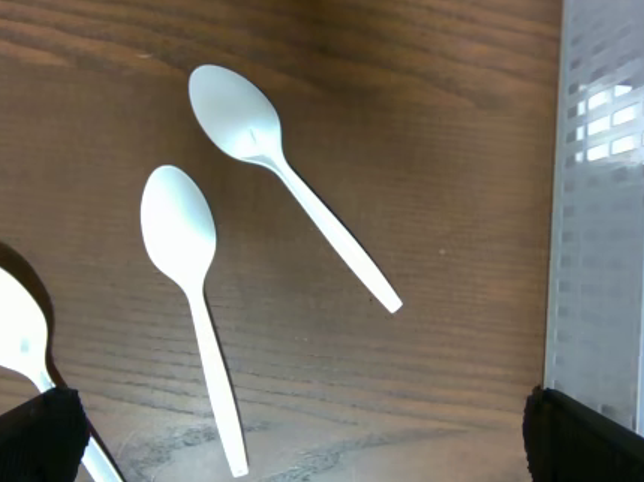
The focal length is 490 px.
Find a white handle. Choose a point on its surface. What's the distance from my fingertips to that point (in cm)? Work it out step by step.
Where the fingertips would meet: pixel (293, 415), depth ~ 9.5 cm
White handle: pixel (213, 364), depth ~ 25.8 cm
Forward = object depth - fingertip depth = 25.8 - 9.5 = 16.3 cm
Right of the fingertips ~ -4.4 cm
Down from the fingertips ~ 3.1 cm
Distance = sqrt(forward**2 + right**2 + down**2) = sqrt(16.3**2 + (-4.4)**2 + 3.1**2) = 17.2 cm
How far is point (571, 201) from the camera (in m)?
0.267
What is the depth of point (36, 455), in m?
0.080
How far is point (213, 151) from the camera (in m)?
0.260
